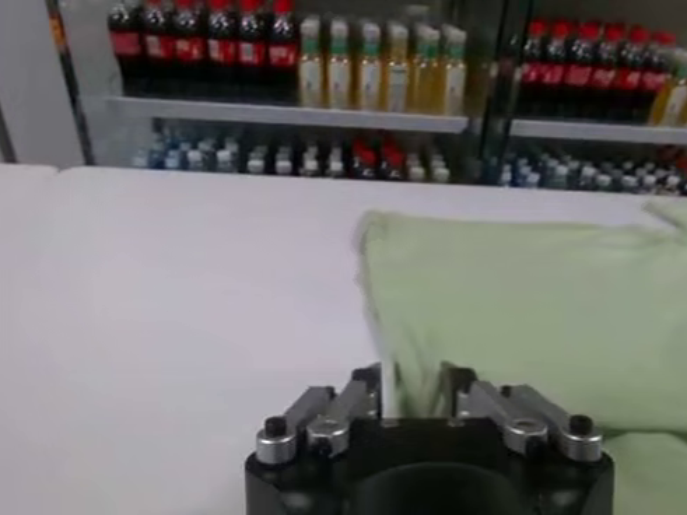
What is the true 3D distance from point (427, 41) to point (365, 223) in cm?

88.0 centimetres

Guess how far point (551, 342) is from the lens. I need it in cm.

29.9 centimetres

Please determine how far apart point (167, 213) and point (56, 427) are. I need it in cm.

24.2 centimetres

